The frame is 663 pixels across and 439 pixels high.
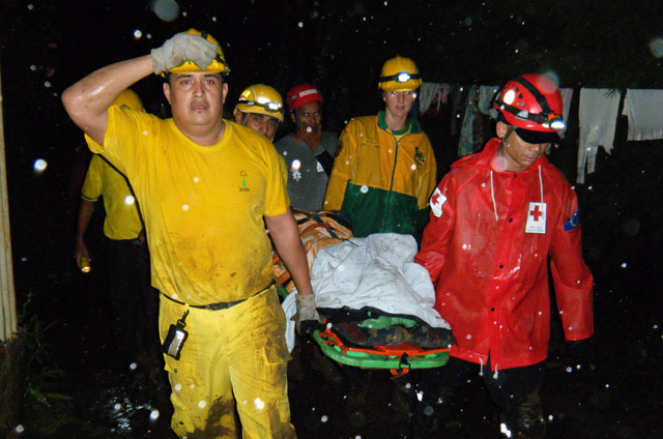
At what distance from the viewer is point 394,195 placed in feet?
16.4

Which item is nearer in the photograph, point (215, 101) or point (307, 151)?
point (215, 101)

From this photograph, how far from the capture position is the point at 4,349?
161 inches

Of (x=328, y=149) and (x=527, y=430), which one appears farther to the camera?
(x=328, y=149)

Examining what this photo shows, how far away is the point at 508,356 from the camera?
11.7ft

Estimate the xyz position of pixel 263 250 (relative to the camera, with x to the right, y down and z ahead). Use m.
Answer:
(-0.41, 0.19, 3.32)

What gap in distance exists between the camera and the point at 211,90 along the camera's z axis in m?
3.08

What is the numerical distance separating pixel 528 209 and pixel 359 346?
4.58ft

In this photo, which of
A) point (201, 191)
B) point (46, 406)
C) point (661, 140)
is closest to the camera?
point (201, 191)

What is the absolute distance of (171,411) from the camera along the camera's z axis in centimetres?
501

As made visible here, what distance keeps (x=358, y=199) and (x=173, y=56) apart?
2.60 m

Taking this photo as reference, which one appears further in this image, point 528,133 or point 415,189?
point 415,189

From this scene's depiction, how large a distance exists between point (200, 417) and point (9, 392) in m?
2.04

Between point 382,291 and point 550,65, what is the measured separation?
4662mm

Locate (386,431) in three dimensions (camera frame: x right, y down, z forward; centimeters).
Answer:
(48, 183, 471)

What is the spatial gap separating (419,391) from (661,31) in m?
4.95

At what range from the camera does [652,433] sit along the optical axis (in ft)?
15.4

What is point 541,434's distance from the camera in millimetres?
3482

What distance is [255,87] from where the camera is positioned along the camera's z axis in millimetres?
5055

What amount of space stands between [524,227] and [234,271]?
1.86m

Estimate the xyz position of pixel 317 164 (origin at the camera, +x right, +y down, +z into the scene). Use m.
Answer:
(-0.14, -0.57, 5.61)

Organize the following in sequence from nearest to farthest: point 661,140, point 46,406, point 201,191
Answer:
point 201,191 < point 46,406 < point 661,140

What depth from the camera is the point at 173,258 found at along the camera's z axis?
3100 mm
